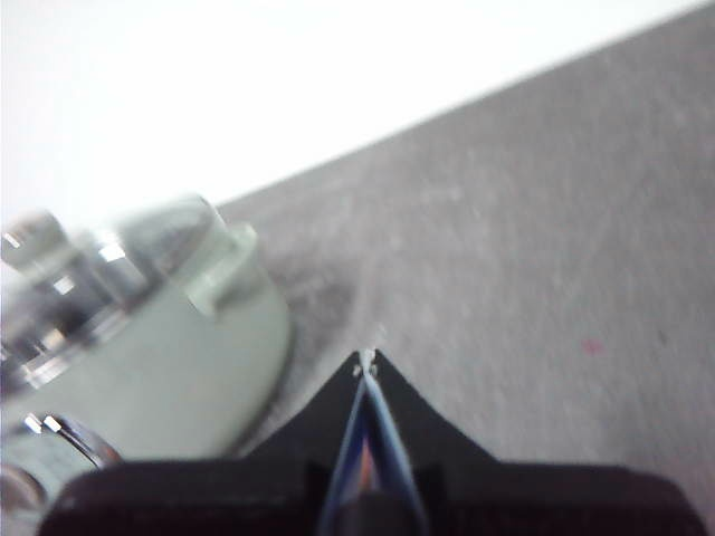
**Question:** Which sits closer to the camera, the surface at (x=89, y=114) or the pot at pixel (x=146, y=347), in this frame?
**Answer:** That's the pot at pixel (x=146, y=347).

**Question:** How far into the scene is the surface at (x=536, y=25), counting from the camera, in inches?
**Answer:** 26.9 in, roughly.

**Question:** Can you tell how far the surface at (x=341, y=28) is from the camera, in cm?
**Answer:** About 72.4 cm from the camera.

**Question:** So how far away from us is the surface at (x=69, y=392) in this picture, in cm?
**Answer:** The camera is 28.9 cm from the surface at (x=69, y=392).

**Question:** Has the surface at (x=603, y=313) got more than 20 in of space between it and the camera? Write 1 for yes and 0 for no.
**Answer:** 0

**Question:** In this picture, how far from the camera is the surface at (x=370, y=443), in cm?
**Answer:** Maybe 11.4 cm.

